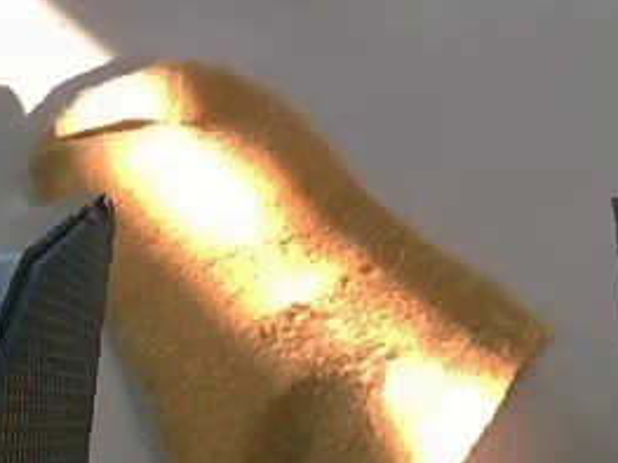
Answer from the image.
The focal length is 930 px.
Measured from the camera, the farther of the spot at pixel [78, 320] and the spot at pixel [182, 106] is the spot at pixel [182, 106].
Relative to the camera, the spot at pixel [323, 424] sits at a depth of 8 inches.
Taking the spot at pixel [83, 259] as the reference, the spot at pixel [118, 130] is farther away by 7 inches.
